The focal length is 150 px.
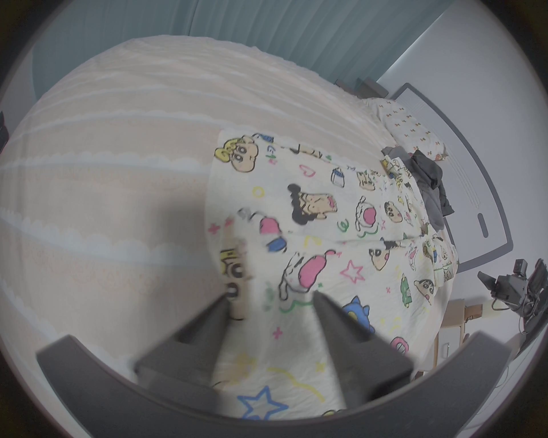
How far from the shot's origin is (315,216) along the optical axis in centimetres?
14.3

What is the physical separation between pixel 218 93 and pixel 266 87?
0.430ft

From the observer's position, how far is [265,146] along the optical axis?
0.521 ft

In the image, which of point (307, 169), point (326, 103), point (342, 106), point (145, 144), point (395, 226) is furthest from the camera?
point (342, 106)

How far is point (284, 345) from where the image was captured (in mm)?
77

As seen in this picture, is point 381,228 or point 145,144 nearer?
point 145,144

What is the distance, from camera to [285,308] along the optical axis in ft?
0.303

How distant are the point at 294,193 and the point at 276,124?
4.80 inches

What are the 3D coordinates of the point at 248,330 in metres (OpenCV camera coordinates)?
(-0.015, 0.068, 0.077)

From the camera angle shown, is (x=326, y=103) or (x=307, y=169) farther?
(x=326, y=103)

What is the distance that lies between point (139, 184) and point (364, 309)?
0.220 metres

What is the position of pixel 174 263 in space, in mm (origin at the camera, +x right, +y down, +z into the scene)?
(-64, 29, 84)

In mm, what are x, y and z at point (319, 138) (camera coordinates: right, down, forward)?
(79, -137, 225)

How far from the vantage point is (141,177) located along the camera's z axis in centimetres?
9.3

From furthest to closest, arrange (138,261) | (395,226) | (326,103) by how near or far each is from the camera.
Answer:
1. (326,103)
2. (395,226)
3. (138,261)

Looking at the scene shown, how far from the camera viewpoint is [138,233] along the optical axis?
80mm

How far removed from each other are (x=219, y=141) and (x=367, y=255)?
20.0cm

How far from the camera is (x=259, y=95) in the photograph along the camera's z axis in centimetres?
22.0

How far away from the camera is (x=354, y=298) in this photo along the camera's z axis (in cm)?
11.3

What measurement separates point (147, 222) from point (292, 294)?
0.115 metres

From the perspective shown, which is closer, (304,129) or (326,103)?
(304,129)

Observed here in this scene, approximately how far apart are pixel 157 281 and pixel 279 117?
0.253 meters

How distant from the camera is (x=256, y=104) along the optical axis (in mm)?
199
